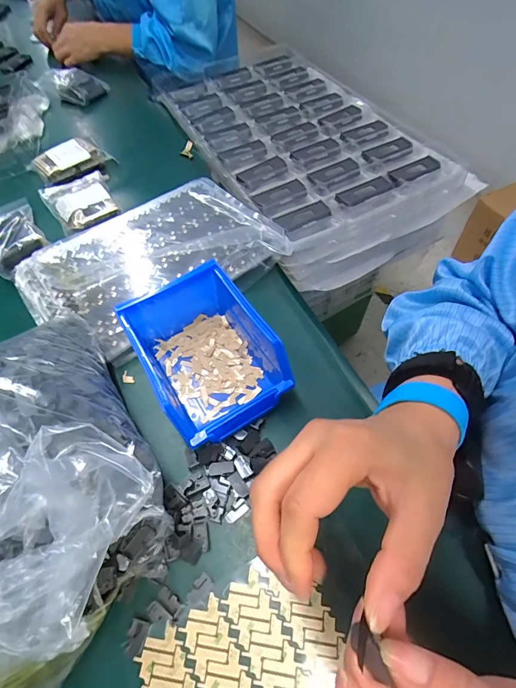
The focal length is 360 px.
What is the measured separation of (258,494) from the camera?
174 mm

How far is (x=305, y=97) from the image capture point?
641 millimetres

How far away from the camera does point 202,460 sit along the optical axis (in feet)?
1.019

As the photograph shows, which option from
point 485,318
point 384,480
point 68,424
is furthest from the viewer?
point 485,318

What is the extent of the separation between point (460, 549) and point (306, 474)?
0.192m

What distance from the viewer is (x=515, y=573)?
0.706ft

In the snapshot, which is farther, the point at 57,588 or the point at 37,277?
the point at 37,277

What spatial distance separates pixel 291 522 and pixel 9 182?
0.670 m

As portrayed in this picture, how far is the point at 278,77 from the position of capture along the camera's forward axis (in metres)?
0.689

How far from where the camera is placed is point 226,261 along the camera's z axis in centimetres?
40.0

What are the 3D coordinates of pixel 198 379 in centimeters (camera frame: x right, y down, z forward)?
(-5.9, 3.5, 35.6)

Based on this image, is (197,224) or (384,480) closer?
(384,480)

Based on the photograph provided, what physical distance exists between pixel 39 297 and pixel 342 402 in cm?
35.8

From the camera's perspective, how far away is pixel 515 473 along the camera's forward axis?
0.769ft

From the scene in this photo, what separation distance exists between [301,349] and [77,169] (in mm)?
464

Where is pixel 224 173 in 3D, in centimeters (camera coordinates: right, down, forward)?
(-5.1, -25.7, 54.2)

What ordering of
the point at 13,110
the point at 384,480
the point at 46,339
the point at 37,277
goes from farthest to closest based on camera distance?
the point at 13,110 > the point at 37,277 > the point at 46,339 > the point at 384,480

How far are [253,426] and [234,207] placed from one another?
0.973ft

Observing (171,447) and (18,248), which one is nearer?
(171,447)

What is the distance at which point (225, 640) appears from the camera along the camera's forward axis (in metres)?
0.253

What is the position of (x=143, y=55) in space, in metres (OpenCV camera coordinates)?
(-0.226, -0.571, 0.711)

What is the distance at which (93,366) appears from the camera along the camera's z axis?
304 mm

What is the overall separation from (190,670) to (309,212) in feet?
1.546
